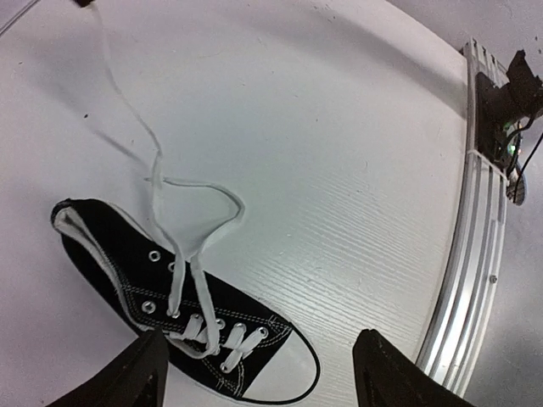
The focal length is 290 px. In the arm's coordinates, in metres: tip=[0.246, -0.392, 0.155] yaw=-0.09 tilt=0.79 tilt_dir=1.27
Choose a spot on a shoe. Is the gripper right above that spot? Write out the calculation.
Shoe: pixel (263, 362)
Where the gripper would land: (233, 317)
Offset right in the picture: about 0.023 m
Offset up in the picture: about -0.036 m
Picture right, in the arm's axes = (cos(yaw), sin(yaw)) = (cos(-0.09), sin(-0.09)) = (0.996, -0.090)
Picture up, in the arm's axes = (-sin(yaw), cos(yaw)) = (0.090, 0.996)
Move = offset right * picture right + offset up * picture up = 0.023 * (0.996, -0.090) + (-0.036) * (0.090, 0.996) = (0.020, -0.038) m
Target = tip + move = (0.246, -0.392) + (0.020, -0.038) = (0.266, -0.430) m
Length of the move = sqrt(0.020^2 + (-0.038)^2) = 0.043 m
Lined up (within 0.02 m)? 0.043 >= 0.02, so no
